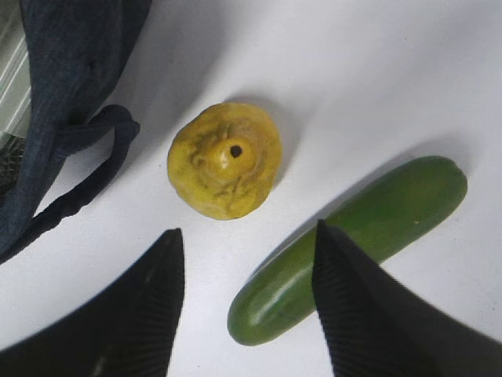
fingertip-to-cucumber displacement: Right 21 millimeters, then down 104 millimeters, then forward 88 millimeters.
